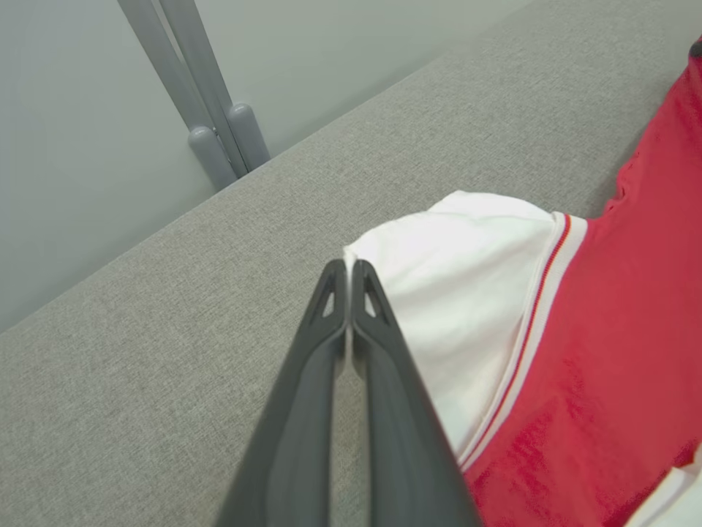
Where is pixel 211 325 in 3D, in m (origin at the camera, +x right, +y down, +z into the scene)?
(-0.086, 0.038, 0.217)

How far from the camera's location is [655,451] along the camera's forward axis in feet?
0.525

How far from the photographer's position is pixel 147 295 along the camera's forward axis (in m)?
0.235

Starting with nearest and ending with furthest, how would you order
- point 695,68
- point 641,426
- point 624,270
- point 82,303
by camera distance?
point 641,426, point 624,270, point 82,303, point 695,68

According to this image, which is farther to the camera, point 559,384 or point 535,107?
point 535,107

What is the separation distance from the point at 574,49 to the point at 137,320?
1.515 feet

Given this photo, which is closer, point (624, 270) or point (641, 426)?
point (641, 426)

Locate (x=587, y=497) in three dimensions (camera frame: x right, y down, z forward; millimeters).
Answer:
(100, 99, 152)

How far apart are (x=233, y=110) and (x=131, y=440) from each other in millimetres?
472

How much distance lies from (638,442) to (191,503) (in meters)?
0.211

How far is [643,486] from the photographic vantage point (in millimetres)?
152

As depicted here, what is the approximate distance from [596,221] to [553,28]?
0.949ft

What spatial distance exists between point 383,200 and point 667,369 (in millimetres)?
186

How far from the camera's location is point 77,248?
0.502 meters

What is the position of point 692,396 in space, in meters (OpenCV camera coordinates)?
(0.166, 0.065, 0.173)

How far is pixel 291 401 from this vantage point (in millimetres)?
66

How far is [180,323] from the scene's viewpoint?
8.63 inches

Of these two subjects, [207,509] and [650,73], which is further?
[650,73]

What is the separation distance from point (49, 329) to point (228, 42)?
40.5cm

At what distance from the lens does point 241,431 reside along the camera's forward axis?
0.185 meters

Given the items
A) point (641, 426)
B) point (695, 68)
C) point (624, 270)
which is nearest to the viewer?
point (641, 426)

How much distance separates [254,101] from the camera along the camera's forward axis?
1.763ft

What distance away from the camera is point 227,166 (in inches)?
22.25
